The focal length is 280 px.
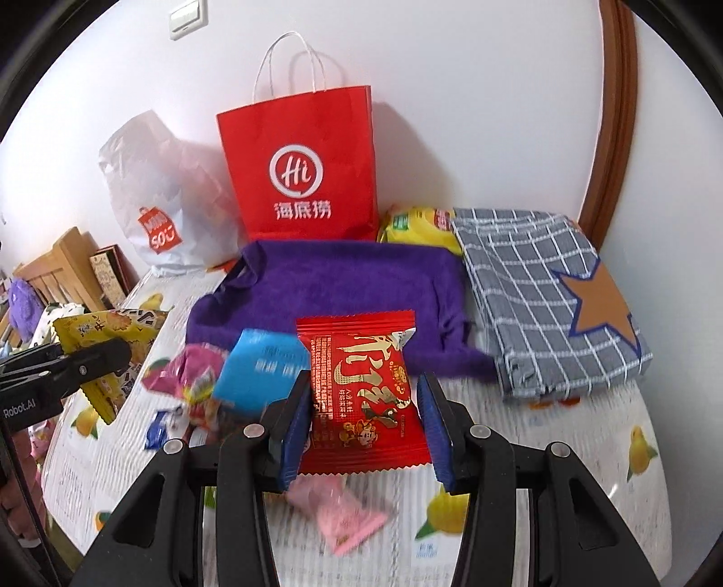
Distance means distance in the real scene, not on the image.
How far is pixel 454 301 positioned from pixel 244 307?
28.5cm

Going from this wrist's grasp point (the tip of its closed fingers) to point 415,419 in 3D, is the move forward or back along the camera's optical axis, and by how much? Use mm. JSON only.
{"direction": "back", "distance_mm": 31}

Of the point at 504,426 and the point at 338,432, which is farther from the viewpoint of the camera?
the point at 504,426

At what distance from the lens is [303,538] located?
0.552ft

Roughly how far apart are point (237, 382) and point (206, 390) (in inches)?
1.37

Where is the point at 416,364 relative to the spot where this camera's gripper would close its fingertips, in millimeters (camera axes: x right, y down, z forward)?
(49, 21, 145)

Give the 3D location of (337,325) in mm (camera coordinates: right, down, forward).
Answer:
(-13, 8, 122)

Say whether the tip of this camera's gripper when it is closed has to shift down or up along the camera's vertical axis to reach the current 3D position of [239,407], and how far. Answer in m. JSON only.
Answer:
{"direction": "down", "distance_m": 0.051}

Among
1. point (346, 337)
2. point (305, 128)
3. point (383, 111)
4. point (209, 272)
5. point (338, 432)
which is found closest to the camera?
point (338, 432)

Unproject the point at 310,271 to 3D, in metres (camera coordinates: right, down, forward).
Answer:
(-0.088, -0.055, 0.428)

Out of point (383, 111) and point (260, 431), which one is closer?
point (260, 431)

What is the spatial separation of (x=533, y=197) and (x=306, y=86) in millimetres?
471

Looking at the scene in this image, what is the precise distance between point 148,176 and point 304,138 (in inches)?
10.07

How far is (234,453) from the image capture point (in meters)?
0.061

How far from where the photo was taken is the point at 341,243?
428mm

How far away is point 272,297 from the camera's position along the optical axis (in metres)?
0.390

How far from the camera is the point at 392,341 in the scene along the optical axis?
0.386 feet

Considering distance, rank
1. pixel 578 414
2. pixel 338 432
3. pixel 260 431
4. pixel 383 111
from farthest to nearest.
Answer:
pixel 383 111 → pixel 578 414 → pixel 338 432 → pixel 260 431

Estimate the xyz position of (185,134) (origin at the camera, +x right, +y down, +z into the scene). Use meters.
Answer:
(-0.364, -0.346, 0.391)

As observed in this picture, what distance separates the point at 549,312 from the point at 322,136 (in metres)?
0.382

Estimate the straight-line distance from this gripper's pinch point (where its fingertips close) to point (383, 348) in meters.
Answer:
0.025

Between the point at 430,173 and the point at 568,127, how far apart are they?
306 mm

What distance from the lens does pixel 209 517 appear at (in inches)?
6.68

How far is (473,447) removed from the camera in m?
0.068

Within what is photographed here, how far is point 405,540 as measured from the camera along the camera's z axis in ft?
0.543

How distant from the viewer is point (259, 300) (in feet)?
1.265

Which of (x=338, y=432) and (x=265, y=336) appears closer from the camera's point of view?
(x=338, y=432)
